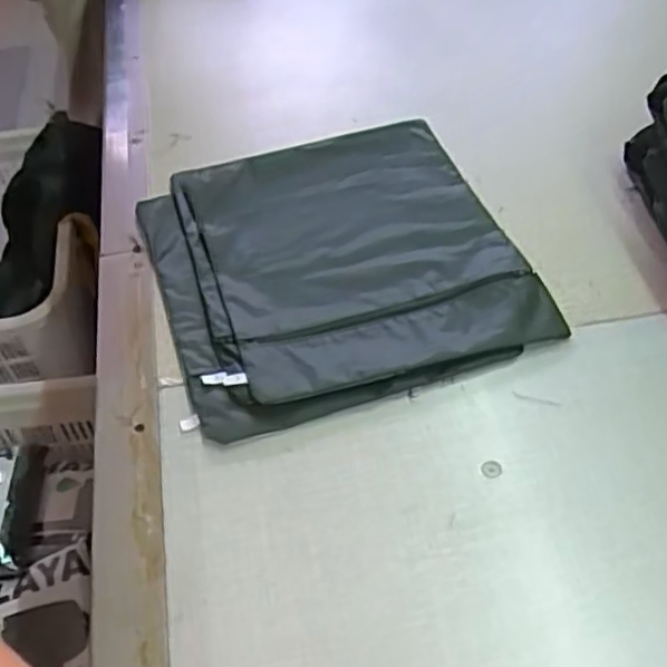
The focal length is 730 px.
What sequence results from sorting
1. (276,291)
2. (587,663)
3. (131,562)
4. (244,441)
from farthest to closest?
(276,291), (244,441), (131,562), (587,663)

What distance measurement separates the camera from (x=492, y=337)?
0.592m

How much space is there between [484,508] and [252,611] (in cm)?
17.4

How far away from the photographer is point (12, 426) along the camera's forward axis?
1.116 metres

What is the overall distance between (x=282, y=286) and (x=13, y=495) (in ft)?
2.221

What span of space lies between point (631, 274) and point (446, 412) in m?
0.239

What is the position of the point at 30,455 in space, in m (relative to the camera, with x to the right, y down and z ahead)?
(-0.481, 0.194, 1.140)

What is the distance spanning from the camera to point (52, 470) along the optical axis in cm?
113.8

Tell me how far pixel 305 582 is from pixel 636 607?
0.691ft

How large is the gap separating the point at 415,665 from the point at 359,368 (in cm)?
22.6

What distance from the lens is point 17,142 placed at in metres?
1.509

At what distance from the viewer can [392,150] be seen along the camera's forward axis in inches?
30.80

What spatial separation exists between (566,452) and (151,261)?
1.306 ft

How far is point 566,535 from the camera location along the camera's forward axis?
1.627ft

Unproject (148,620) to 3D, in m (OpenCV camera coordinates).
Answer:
(-0.118, 0.183, 0.455)

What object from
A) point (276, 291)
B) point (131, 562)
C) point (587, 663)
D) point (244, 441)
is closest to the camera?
point (587, 663)

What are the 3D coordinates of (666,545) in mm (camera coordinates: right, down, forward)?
(222, 142, 487)

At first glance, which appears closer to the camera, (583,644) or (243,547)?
(583,644)

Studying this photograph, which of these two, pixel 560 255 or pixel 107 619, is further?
pixel 560 255

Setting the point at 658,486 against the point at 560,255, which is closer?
the point at 658,486

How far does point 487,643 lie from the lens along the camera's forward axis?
443mm

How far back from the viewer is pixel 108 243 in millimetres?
693

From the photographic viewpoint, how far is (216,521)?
1.640ft
